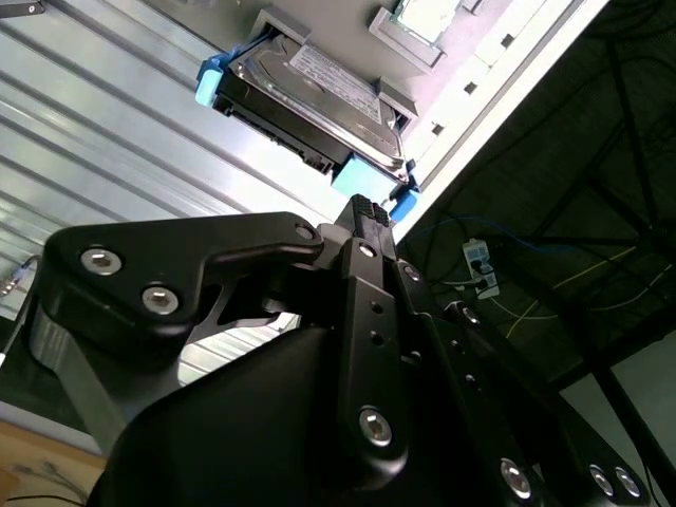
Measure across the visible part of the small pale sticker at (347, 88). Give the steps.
Real span ≈ 6.0 cm
Edges: (297, 54), (379, 109)
Span in pixels = √((379 - 297)² + (109 - 54)²) = 99 px
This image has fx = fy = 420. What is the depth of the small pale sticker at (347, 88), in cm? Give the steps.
Distance = focal length × real span / span in pixels = 420 × 6.0 / 99 = 25.5 cm
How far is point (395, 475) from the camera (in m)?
0.061
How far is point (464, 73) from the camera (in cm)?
31.6
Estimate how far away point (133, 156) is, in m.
0.370
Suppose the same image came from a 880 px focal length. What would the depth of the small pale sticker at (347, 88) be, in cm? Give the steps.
Distance = focal length × real span / span in pixels = 880 × 6.0 / 99 = 53.3 cm
